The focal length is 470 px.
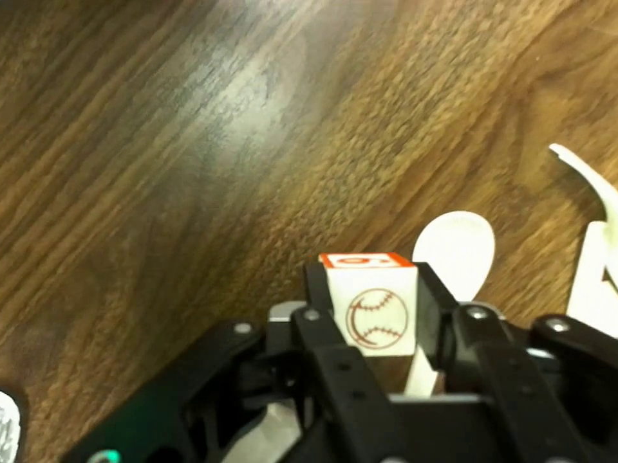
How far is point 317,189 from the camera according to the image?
212mm

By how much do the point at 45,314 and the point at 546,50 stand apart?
0.825 ft

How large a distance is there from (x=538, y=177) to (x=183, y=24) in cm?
17.2

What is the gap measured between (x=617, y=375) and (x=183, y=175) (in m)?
0.165

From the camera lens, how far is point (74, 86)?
0.628 ft

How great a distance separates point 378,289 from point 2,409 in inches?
6.39

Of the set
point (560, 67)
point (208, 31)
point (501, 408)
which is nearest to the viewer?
point (501, 408)

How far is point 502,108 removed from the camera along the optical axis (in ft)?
0.712

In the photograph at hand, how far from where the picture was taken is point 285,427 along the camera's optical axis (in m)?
0.225

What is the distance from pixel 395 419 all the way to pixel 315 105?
0.153 metres

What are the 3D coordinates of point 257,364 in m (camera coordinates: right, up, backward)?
(-0.013, -0.033, -0.115)

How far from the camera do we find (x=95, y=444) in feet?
0.266

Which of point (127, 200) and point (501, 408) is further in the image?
point (127, 200)

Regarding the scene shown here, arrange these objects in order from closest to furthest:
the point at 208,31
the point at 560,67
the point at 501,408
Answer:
the point at 501,408
the point at 208,31
the point at 560,67

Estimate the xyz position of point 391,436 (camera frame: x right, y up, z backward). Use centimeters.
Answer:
(1.3, -3.3, -7.6)

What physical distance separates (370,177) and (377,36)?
0.060 meters

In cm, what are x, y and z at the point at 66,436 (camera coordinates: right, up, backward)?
(-11.3, -9.6, -21.4)

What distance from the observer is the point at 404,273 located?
162mm

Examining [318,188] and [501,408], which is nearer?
[501,408]

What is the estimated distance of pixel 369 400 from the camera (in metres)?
0.088

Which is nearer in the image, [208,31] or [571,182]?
[208,31]

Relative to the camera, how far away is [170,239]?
20.6cm

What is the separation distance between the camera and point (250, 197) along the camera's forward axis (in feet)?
0.683
